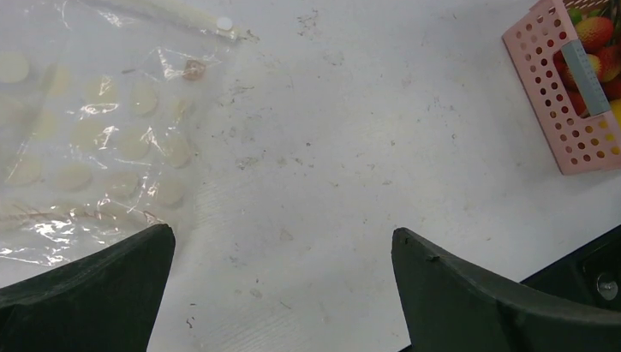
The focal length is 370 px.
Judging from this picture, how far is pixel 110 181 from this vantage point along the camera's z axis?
0.319m

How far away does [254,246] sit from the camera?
341 millimetres

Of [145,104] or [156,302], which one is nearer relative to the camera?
[156,302]

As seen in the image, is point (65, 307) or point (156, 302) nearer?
point (65, 307)

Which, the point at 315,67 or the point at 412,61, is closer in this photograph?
the point at 315,67

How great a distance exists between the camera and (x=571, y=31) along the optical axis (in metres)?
0.392

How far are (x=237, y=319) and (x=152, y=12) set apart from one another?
306 mm

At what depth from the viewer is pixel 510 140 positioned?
447mm

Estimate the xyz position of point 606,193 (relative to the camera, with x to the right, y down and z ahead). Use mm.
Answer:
(366, 22, 471)

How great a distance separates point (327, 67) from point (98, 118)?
23.1cm

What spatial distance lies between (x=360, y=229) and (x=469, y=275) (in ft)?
0.917

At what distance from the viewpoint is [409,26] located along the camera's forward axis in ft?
1.454

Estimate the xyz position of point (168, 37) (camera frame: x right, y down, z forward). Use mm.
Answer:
(-140, -136, 361)

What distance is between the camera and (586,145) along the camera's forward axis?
0.414 metres

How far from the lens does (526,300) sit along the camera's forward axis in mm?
78

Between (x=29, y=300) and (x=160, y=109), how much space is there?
0.988ft

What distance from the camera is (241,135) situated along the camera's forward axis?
0.361m
